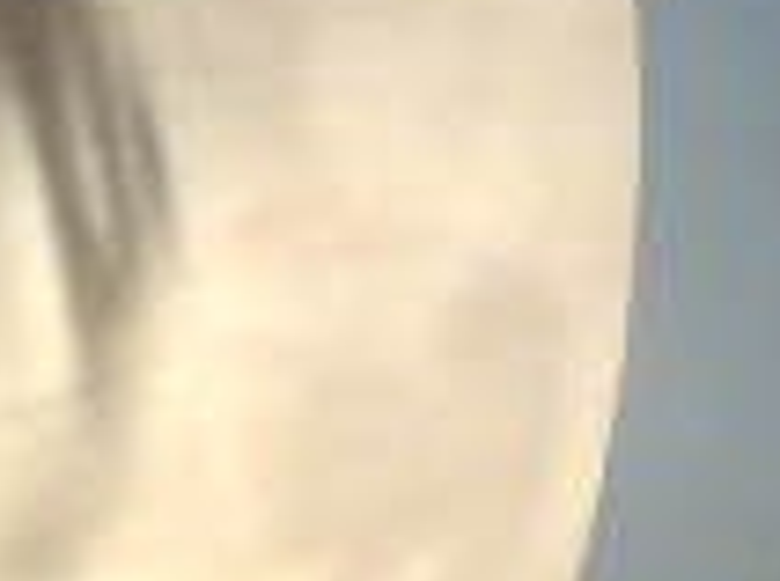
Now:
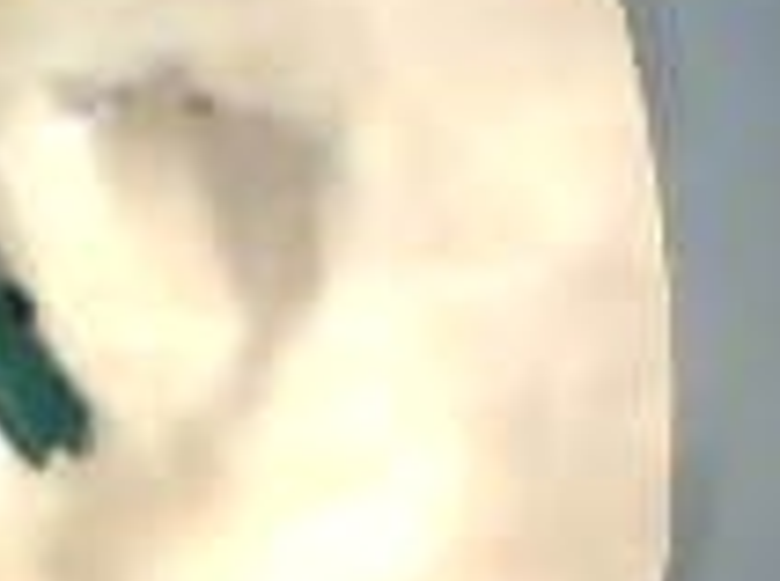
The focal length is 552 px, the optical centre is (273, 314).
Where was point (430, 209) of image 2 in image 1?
[278, 178]
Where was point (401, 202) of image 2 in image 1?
[211, 162]
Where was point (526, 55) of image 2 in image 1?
out of view
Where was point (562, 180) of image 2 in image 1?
[526, 127]
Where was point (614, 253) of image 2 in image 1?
[582, 255]
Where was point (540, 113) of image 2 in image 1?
out of view
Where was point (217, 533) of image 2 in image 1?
out of view
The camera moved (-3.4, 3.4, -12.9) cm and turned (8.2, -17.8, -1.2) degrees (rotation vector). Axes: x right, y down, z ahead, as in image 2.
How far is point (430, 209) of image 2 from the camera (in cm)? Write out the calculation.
In image 1: (278, 178)
Lens distortion: small
With the camera's turn undone = (278, 178) rotated by (-8.2, 17.8, 1.2) degrees = (456, 257)
Disparity in y = 257 - 209 = 48 px
Pixels from centre = 257 - 314 = -57 px
Depth = (focal length × move down - pixels from centre × move ahead) / disparity = (552 × 3.4 - (-57) × (-12.9)) / 48 = (1876.8 - 735.3) / 48 = 1141.5 / 48 = 23.8 cm
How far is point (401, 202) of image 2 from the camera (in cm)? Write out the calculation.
In image 1: (211, 162)
Lens distortion: small
With the camera's turn undone = (211, 162) rotated by (-8.2, 17.8, 1.2) degrees = (386, 244)
Disparity in y = 244 - 202 = 42 px
Pixels from centre = 244 - 314 = -70 px
Depth = (focal length × move down - pixels from centre × move ahead) / disparity = (552 × 3.4 - (-70) × (-12.9)) / 42 = (1876.8 - 903) / 42 = 973.8 / 42 = 23.2 cm
